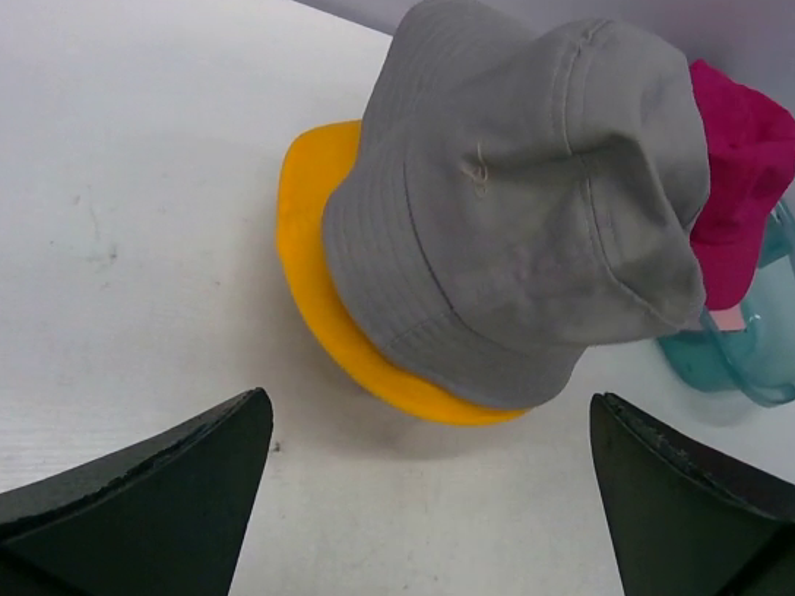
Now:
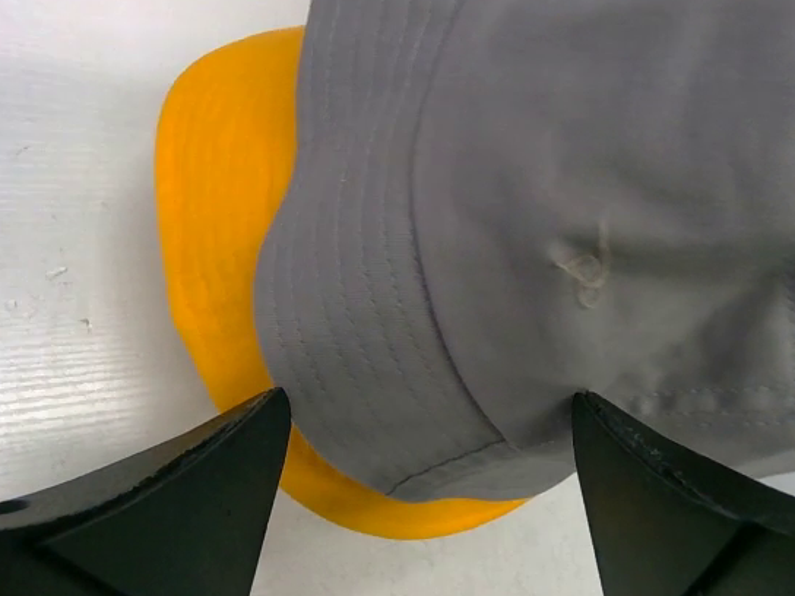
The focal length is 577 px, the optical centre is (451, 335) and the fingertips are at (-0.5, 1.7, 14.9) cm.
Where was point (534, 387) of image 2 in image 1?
[461, 257]
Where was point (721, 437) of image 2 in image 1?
[559, 283]
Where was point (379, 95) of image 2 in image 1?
[401, 122]
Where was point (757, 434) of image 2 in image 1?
[575, 275]
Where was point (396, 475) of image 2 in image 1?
[391, 334]
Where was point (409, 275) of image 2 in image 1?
[401, 195]
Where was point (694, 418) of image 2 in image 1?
[546, 274]
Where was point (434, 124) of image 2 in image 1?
[422, 126]
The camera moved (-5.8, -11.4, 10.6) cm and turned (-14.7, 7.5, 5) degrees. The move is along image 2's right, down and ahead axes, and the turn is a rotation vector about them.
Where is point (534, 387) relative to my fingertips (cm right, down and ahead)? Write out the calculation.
In image 1: (461, 257)
Lens distortion: small
Corrected for the turn = (461, 257) rotated by (14.7, -7.5, -5) degrees = (369, 99)
Parallax in y = 99 - 387 = -288 px
Pixels from centre = 99 - 335 = -236 px
Depth = (focal length * move down - pixels from centre * move ahead) / parallax = (577 * (-11.4) - (-236) * 10.6) / (-288) = (-6577.8 - (-2501.6)) / (-288) = -4076.2 / (-288) = 14.2 cm
Right of the camera = (x - centre x) * depth / focal length = (534 - 451) * 14.2 / 577 = 2.0 cm
Down from the camera = (y - centre y) * depth / focal length = (387 - 335) * 14.2 / 577 = 1.3 cm
Offset = (right, down, depth) - fingertips = (2.0, 1.3, 14.2) - (-0.5, 1.7, 14.9) = (2.5, -0.4, -0.7) cm
Would the fingertips close on that exact spot? maybe
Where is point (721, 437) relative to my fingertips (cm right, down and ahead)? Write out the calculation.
In image 1: (559, 283)
Lens distortion: small
Corrected for the turn = (559, 283) rotated by (14.7, -7.5, -5) degrees = (474, 122)
Parallax in y = 122 - 437 = -315 px
Pixels from centre = 122 - 335 = -213 px
Depth = (focal length * move down - pixels from centre * move ahead) / parallax = (577 * (-11.4) - (-213) * 10.6) / (-315) = (-6577.8 - (-2257.8)) / (-315) = -4320 / (-315) = 13.7 cm
Right of the camera = (x - centre x) * depth / focal length = (721 - 451) * 13.7 / 577 = 6.4 cm
Down from the camera = (y - centre y) * depth / focal length = (437 - 335) * 13.7 / 577 = 2.4 cm
Offset = (right, down, depth) - fingertips = (6.4, 2.4, 13.7) - (-0.5, 1.7, 14.9) = (6.9, 0.7, -1.2) cm
Would the fingertips close on that exact spot? no
